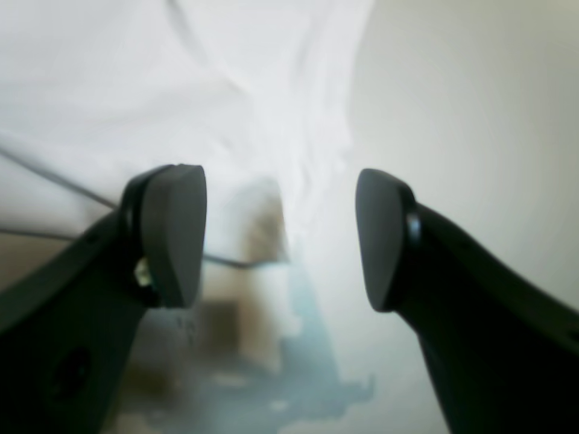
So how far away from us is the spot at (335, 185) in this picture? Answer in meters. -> 0.210 m from the camera.
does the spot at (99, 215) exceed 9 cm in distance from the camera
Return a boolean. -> True
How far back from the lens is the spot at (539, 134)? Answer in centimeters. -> Roughly 26.3 cm.
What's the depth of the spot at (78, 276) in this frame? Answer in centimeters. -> Its depth is about 6.5 cm.
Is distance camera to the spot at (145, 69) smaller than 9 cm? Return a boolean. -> False
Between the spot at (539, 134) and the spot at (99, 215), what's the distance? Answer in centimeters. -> Around 31.6 cm.
